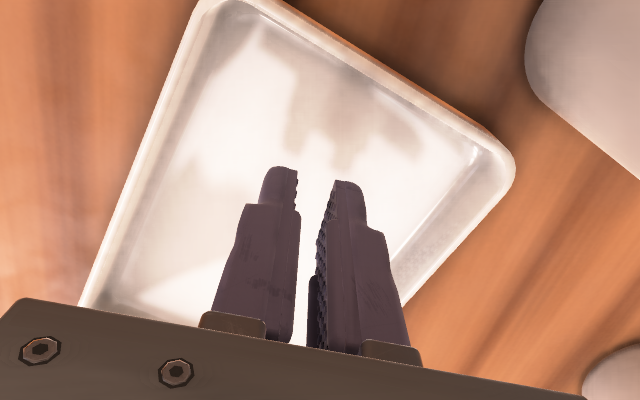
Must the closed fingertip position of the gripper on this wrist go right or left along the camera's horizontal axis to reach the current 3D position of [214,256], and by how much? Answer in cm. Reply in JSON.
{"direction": "left", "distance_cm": 4.8}

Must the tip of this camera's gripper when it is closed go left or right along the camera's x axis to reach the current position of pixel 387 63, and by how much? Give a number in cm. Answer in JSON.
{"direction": "right", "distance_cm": 3.1}

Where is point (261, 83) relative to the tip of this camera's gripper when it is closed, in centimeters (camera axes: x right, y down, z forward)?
(-1.9, -4.9, 1.0)

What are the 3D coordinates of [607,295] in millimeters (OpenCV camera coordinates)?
(154, 51, 223)

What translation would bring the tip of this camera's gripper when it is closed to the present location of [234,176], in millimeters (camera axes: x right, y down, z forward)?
(-33, -13, 31)

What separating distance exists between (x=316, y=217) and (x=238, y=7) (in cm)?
9.4

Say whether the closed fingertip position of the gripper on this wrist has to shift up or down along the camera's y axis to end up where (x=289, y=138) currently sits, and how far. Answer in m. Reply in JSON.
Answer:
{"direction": "up", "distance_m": 0.029}

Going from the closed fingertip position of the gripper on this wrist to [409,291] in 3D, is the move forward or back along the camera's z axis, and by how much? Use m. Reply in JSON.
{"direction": "forward", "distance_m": 0.032}

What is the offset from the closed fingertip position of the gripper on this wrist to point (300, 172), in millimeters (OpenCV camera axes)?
(-4, -15, 30)

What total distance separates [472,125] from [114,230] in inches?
5.76

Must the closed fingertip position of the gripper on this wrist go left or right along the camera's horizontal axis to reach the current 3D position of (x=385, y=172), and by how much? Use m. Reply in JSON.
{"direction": "right", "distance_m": 0.033}

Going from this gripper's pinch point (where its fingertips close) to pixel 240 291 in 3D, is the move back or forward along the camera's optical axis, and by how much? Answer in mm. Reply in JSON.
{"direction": "back", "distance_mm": 67}

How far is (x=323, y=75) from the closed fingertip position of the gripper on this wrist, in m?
0.05

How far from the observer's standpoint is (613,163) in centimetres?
18.5

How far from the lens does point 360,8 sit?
0.15m

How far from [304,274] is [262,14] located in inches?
4.80

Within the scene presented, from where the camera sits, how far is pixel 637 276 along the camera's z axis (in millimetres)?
217

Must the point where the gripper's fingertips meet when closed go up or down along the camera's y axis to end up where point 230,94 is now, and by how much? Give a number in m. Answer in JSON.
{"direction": "up", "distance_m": 0.045}

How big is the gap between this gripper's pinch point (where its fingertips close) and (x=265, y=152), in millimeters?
39

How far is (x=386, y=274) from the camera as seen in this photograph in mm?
105
